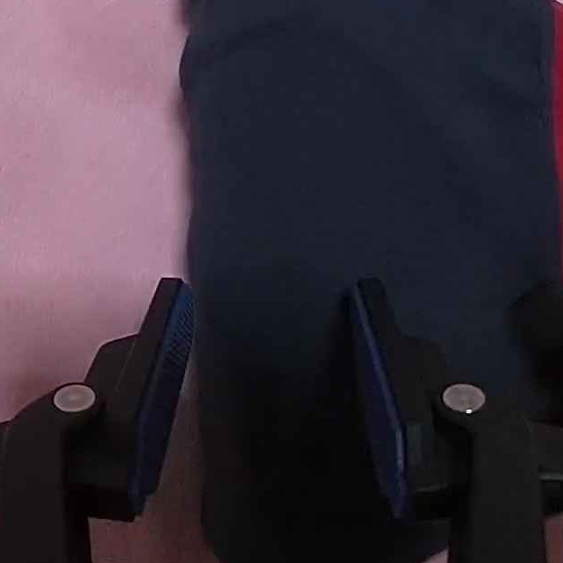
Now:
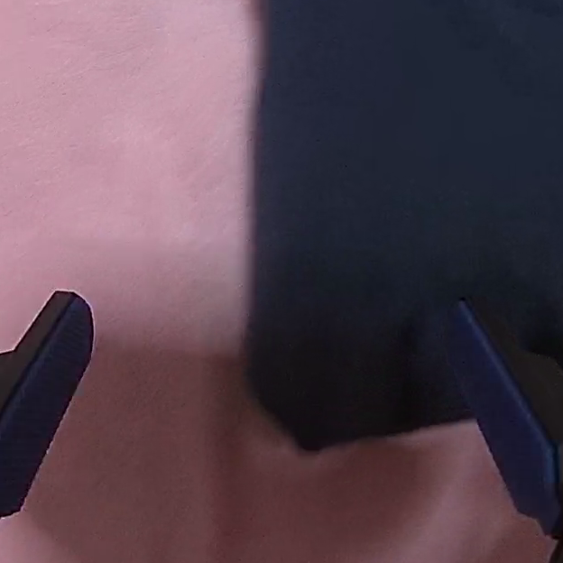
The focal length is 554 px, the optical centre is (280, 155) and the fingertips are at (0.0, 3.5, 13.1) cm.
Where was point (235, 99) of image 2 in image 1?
[157, 223]
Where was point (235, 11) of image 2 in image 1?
[148, 122]
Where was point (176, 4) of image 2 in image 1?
[79, 119]
